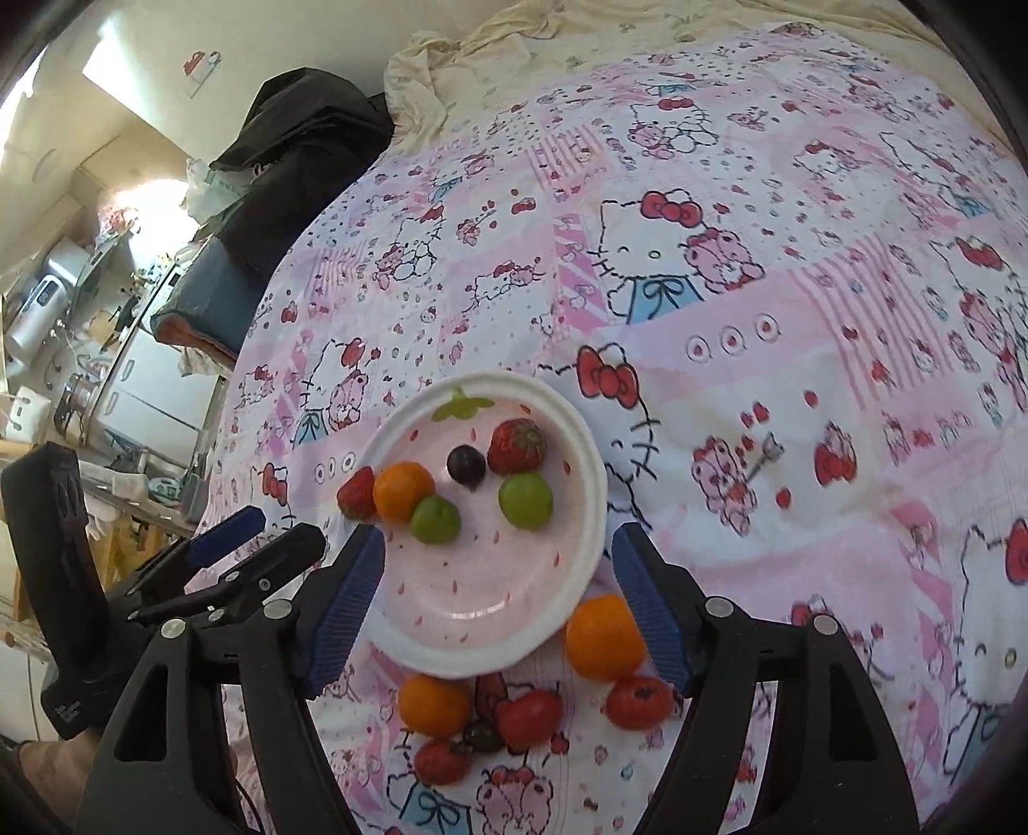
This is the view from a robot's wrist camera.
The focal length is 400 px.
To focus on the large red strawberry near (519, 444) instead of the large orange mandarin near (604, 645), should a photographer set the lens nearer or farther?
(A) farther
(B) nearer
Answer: A
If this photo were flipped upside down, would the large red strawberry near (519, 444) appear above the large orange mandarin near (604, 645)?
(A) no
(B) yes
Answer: A
